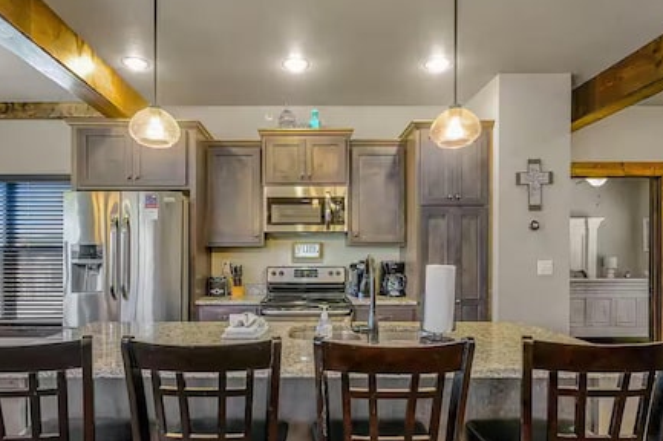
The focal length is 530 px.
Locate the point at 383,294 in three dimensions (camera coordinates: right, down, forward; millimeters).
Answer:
(455, 664, 4670)

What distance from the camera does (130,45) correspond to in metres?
3.61

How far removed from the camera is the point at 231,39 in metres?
3.56

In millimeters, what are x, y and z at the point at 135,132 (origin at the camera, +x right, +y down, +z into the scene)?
(-1053, -468, 2828)

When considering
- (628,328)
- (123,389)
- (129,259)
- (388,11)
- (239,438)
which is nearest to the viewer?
(239,438)

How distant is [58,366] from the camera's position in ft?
4.80

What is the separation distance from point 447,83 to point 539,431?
323 cm

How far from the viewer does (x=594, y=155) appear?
17.4ft

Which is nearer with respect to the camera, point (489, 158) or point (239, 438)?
point (239, 438)

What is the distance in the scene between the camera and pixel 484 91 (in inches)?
182

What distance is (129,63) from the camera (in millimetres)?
3934

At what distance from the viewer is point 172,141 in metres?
2.91

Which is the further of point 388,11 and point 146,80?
point 146,80

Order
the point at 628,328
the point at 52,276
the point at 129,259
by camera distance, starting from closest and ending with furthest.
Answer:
the point at 129,259 → the point at 52,276 → the point at 628,328

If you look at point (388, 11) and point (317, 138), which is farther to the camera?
point (317, 138)

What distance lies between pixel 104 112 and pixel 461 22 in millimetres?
2792

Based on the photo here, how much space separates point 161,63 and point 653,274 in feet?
16.0

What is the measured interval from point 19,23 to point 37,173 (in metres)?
2.54

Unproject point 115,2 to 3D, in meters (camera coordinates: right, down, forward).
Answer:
(-1.23, -1.23, 3.03)

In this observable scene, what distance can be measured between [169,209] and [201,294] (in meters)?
0.84

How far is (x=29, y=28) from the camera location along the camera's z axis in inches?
112

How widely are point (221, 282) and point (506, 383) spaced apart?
3.09m

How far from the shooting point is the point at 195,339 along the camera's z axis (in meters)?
2.36
